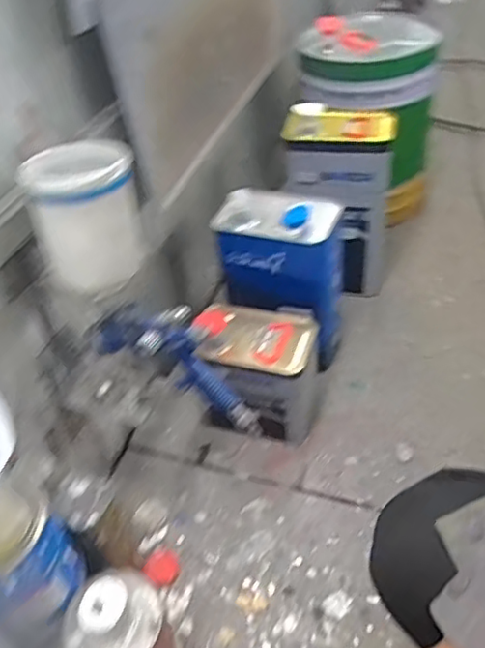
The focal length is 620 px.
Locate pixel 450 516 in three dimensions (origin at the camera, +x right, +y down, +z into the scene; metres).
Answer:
(0.149, 0.138, 0.442)

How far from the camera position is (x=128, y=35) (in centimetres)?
73.5

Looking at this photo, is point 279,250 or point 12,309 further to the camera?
point 279,250

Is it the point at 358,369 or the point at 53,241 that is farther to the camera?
the point at 358,369

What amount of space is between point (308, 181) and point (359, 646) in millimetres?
702

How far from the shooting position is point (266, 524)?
2.743 ft

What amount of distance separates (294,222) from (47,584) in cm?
55.7

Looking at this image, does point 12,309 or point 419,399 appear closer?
point 12,309

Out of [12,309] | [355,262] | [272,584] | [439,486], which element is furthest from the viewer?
[355,262]

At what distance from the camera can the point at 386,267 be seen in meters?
1.179

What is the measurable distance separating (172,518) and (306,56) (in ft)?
2.890

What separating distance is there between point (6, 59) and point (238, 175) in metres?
0.622

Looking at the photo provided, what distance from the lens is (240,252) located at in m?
0.921

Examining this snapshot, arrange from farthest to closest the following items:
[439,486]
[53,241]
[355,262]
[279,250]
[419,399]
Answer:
[355,262] → [419,399] → [279,250] → [53,241] → [439,486]

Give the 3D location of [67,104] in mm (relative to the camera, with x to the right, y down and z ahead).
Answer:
(-190, -237, 685)

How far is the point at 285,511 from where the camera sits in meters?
0.851

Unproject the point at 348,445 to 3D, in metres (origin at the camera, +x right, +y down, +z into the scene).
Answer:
(0.157, 0.180, 0.921)

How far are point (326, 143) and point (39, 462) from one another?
0.656 meters

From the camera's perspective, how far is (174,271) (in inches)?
42.45

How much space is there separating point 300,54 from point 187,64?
414mm

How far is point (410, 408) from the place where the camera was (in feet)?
3.217

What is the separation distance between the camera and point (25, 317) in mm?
695

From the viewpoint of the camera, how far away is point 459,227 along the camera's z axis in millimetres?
1371
